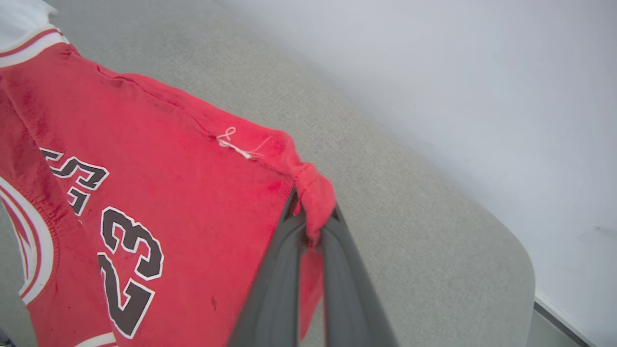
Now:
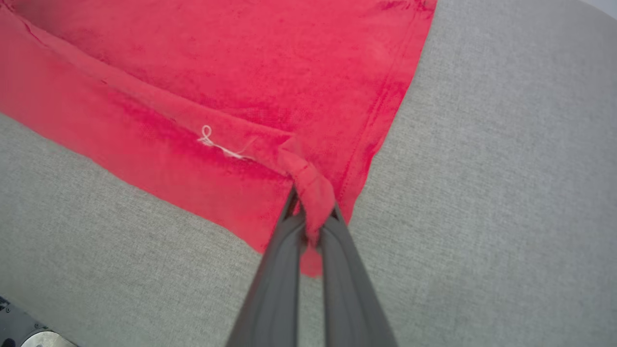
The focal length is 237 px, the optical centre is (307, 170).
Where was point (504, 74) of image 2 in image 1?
[409, 291]
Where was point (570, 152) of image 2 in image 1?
out of view
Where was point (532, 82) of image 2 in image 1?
[426, 300]
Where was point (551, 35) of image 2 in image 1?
[455, 263]
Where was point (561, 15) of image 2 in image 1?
[471, 244]
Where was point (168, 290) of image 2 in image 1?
out of view
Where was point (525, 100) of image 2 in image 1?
[415, 314]
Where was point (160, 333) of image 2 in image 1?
out of view
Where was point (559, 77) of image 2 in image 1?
[447, 299]
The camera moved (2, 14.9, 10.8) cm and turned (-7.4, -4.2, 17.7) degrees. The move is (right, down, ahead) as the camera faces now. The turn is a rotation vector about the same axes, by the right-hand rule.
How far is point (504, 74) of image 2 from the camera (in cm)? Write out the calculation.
Match in image 1: (409, 291)
Lens distortion: too large to triangulate
Depth ≈ 19.7 cm
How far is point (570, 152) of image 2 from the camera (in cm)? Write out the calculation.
Match in image 1: out of view, so can't triangulate
Depth ≈ 18.1 cm
